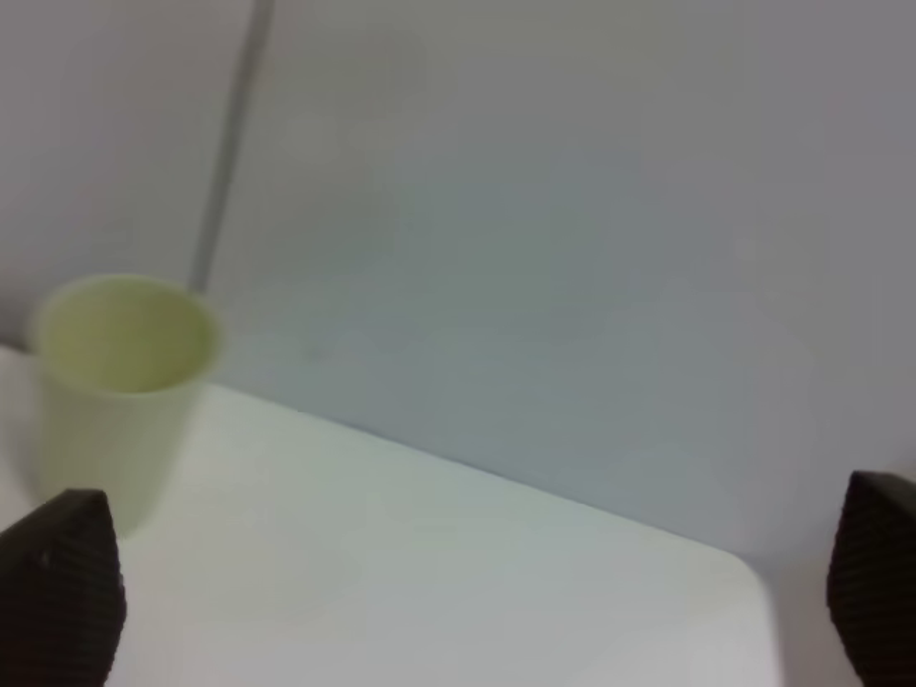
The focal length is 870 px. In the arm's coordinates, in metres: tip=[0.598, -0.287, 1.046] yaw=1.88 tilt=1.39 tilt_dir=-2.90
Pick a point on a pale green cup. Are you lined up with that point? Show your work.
Pale green cup: at (125, 344)
Where the gripper would land, going straight down: below the picture
Error right in the picture ≈ -0.092 m
Error up in the picture ≈ 0.239 m
Picture right, in the arm's axes = (cos(yaw), sin(yaw)) = (cos(1.88), sin(1.88)) = (-0.304, 0.953)
Picture up, in the arm's axes = (-sin(yaw), cos(yaw)) = (-0.953, -0.304)
Move = error right × picture right + error up × picture up = -0.092 × (-0.304, 0.953) + 0.239 × (-0.953, -0.304) = (-0.200, -0.160) m
New position = tip + move = (0.598, -0.287) + (-0.200, -0.160) = (0.398, -0.447) m
Distance to move = √((-0.200)² + (-0.160)²) = 0.256 m
Lined up (within 0.02 m)? 0.256 ≥ 0.02, so no
